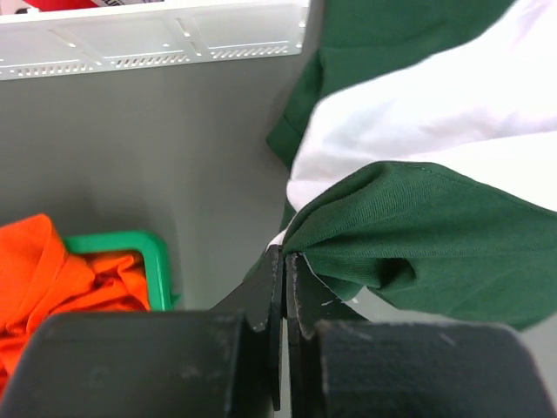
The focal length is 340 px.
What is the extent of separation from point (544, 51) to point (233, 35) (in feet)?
0.839

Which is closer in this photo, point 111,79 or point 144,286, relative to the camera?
point 144,286

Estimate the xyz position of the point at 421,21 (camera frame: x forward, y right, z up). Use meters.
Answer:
(0.270, 0.111, 0.151)

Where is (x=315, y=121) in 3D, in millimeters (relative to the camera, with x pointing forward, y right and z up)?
(265, 25, 69)

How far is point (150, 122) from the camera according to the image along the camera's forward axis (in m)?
0.290

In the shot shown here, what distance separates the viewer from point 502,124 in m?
0.280

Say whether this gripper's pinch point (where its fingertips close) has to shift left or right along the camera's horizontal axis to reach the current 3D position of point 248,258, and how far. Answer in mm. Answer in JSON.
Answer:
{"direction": "left", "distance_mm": 31}

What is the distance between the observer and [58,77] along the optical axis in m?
0.286

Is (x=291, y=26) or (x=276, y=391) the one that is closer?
(x=276, y=391)

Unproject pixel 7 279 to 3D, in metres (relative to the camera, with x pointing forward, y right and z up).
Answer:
(0.213, -0.175, -0.044)

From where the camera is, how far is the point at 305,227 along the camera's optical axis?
5.20 inches

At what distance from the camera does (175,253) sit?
0.300 m

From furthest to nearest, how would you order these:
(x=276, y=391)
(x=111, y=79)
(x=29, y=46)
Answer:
1. (x=111, y=79)
2. (x=29, y=46)
3. (x=276, y=391)

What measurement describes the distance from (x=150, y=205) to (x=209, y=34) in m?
0.148

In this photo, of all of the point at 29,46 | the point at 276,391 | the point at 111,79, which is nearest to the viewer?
the point at 276,391

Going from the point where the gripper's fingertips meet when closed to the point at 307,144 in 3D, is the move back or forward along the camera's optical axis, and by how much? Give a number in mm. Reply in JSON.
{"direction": "forward", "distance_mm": 117}

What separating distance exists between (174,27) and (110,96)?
0.102 meters

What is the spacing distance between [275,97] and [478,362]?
0.926 ft

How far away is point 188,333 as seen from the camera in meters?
0.033

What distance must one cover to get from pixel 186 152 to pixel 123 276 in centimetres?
11.4

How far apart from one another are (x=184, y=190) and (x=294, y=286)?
22.2 centimetres

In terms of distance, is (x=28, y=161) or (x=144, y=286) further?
(x=28, y=161)

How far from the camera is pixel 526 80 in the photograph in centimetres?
28.1

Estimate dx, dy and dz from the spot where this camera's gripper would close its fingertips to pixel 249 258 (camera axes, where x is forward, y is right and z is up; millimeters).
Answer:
(152, -31, -24)

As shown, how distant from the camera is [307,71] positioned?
27.1 cm

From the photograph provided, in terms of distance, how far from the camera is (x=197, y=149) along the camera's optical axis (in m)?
0.293

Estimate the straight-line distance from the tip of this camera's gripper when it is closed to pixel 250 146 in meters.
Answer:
0.164
